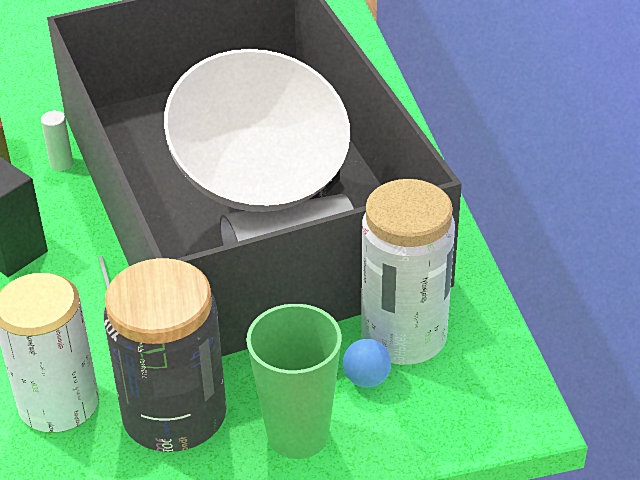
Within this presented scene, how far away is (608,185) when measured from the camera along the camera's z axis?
158.4cm

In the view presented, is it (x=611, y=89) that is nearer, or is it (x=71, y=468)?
(x=71, y=468)

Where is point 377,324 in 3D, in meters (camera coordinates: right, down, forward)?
(0.047, 0.069, 1.083)

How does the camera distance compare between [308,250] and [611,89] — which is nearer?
[308,250]

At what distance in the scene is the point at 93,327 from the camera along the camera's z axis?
1.147m

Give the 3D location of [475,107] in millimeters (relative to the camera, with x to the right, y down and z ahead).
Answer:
(241, -205, 2050)

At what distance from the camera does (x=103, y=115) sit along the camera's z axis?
1363mm

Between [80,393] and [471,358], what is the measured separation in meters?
0.325

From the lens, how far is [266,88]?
1.215 m

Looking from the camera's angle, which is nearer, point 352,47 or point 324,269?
point 324,269

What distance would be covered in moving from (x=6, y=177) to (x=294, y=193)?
252mm

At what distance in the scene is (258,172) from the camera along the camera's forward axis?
119.0 centimetres

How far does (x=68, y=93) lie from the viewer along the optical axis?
1286 mm

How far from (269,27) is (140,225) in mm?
398

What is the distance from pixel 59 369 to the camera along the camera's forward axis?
101.2 centimetres

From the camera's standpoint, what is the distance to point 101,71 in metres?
1.345

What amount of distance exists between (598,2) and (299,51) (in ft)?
1.196

